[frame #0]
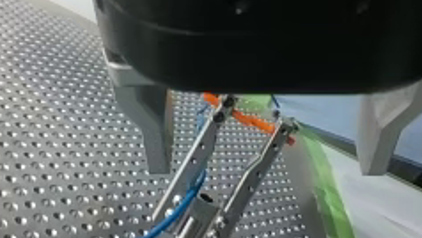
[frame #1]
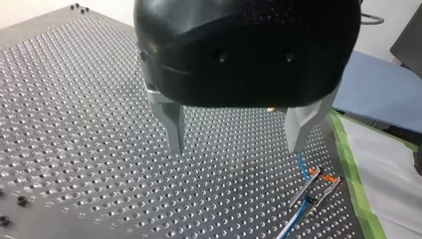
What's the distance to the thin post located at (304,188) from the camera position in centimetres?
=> Relative to the camera, the thin post located at (304,188) sits at a depth of 33.4 cm.
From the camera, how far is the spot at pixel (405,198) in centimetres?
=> The picture puts the spot at pixel (405,198) at a depth of 69.3 cm.
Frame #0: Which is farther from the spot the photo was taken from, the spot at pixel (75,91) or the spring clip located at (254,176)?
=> Between the spring clip located at (254,176) and the spot at pixel (75,91), the one that lies farther from the camera is the spot at pixel (75,91).
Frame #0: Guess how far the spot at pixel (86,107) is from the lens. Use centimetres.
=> Measured from the camera, the spot at pixel (86,107) is 54.6 cm away.
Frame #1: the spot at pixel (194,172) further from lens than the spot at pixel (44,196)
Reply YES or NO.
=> YES
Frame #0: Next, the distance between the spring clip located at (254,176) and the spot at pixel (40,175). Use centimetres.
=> Between the spring clip located at (254,176) and the spot at pixel (40,175), the distance is 24.0 cm.
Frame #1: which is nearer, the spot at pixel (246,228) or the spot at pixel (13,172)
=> Between the spot at pixel (246,228) and the spot at pixel (13,172), the one more in the foreground is the spot at pixel (13,172).
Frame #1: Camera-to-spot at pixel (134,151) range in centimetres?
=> Along the camera's viewing axis, the spot at pixel (134,151) is 48.6 cm out.
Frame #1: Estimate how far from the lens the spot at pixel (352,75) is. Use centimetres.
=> The camera sees the spot at pixel (352,75) at a depth of 117.5 cm.
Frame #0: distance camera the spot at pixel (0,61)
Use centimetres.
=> The depth of the spot at pixel (0,61) is 54.6 cm.
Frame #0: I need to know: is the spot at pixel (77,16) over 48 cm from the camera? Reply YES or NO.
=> YES
